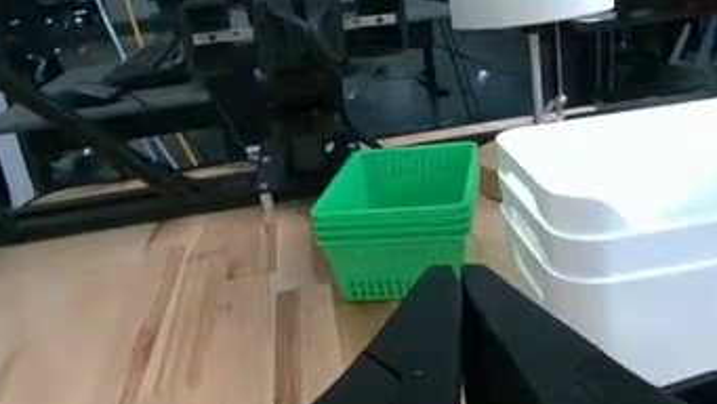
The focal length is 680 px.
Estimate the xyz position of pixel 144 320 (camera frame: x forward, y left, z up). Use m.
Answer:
(0.539, 0.165, -0.091)

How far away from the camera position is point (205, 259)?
24.80 inches

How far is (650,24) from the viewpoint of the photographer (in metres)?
2.273

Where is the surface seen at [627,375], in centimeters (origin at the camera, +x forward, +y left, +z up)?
(6.8, -2.7, -1.8)

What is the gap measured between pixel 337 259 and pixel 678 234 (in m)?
0.246

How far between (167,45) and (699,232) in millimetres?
1255

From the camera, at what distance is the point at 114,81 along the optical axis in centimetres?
117.0

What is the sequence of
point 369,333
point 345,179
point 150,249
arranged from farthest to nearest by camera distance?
point 150,249
point 345,179
point 369,333

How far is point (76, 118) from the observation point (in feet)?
2.351

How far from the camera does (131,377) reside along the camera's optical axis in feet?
1.530

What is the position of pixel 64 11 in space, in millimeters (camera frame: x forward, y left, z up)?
(3488, 1489, 967)

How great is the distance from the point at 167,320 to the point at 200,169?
416 millimetres

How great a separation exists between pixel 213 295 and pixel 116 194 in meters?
0.287

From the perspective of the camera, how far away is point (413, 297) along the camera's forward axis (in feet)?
0.298

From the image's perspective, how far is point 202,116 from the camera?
3.646ft

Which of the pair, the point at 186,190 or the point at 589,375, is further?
the point at 186,190

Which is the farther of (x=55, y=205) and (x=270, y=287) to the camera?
(x=55, y=205)

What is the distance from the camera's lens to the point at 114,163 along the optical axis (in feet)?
2.407

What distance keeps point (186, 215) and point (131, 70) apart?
0.593 meters

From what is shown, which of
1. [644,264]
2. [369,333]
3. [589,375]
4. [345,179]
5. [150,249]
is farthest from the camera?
[150,249]

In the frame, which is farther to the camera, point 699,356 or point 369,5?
point 369,5

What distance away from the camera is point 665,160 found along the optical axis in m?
0.453

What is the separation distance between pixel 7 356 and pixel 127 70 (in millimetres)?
822
